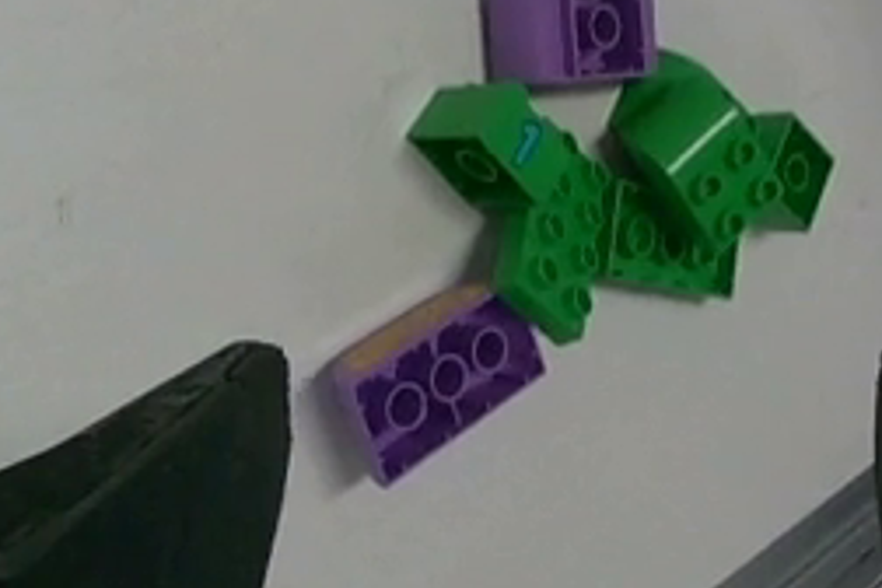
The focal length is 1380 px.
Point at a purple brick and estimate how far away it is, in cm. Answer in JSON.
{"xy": [435, 369], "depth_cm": 38.0}
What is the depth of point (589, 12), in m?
0.412
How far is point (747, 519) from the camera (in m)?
0.509
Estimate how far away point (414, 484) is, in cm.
39.7
